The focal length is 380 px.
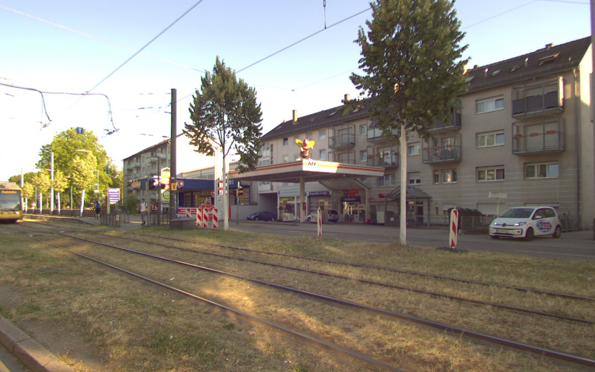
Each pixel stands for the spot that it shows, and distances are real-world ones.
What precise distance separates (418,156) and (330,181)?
996 centimetres

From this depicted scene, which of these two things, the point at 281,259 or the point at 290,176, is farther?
the point at 290,176

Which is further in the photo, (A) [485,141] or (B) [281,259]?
(A) [485,141]

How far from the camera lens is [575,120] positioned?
29215 mm

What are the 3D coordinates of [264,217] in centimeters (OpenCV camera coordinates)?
(-456, 415, 5166)

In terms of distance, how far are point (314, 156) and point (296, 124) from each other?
974 cm

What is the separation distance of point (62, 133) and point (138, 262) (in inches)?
3110

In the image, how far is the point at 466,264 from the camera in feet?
28.1

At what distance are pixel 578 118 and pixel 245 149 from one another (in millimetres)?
25772

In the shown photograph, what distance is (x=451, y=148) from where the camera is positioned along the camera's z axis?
36.4 meters

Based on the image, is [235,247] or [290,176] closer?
[235,247]

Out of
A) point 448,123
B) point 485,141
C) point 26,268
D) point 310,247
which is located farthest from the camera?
point 485,141

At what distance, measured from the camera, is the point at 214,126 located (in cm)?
1664

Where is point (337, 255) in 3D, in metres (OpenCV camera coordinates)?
(1.13, 1.93, 10.81)

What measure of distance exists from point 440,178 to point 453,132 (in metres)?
4.42

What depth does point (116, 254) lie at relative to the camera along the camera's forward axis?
441 inches

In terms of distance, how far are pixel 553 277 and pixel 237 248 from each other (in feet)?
29.0

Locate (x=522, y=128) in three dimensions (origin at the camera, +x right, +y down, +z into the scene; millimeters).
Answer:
(18221, -4522, 31823)

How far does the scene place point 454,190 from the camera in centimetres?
3565

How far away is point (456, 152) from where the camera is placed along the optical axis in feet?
114

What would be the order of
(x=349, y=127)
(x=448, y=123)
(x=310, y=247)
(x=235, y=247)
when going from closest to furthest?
(x=448, y=123), (x=310, y=247), (x=235, y=247), (x=349, y=127)

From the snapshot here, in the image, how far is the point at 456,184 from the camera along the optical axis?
3554 cm

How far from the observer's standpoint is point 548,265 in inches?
327
